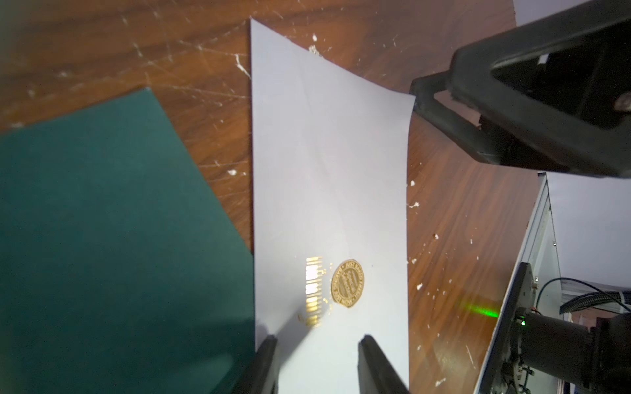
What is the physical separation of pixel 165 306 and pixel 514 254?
1.271 feet

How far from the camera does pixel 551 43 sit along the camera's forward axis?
0.08m

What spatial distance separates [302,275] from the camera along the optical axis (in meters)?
0.10

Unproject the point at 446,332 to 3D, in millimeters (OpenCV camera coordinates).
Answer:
(111, 94, 188)

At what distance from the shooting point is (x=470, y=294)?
21.6cm

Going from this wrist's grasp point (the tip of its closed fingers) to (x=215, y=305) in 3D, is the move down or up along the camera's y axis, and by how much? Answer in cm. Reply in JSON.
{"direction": "up", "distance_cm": 2.0}

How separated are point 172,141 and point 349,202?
0.270 ft

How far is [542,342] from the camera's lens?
0.855ft

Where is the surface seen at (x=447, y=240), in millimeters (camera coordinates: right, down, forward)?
(110, 21, 186)

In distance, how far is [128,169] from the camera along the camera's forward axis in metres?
0.07

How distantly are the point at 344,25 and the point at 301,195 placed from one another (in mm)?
89

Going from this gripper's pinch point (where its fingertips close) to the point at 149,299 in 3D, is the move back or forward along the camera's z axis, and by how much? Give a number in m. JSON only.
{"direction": "back", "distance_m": 0.027}

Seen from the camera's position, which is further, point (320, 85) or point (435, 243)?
point (435, 243)

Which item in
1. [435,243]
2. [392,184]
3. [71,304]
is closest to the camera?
[71,304]

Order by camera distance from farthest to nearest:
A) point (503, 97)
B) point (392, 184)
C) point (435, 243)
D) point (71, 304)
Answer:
point (435, 243), point (392, 184), point (503, 97), point (71, 304)

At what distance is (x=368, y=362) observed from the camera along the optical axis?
0.08 metres

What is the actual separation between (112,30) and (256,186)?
0.06m

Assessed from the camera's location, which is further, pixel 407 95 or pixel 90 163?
pixel 407 95

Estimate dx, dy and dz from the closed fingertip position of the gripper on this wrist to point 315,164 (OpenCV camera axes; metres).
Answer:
(0.000, -0.072, 0.011)

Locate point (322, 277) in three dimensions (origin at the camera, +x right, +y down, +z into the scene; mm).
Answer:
(3, 29, 107)

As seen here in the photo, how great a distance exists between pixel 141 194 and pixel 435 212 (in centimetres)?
18.1

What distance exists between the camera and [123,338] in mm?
65

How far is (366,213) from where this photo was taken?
12.7 cm

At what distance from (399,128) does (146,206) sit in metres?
0.14

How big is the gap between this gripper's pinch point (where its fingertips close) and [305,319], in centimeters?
1.0

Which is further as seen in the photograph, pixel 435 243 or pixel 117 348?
pixel 435 243

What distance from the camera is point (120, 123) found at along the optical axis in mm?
65
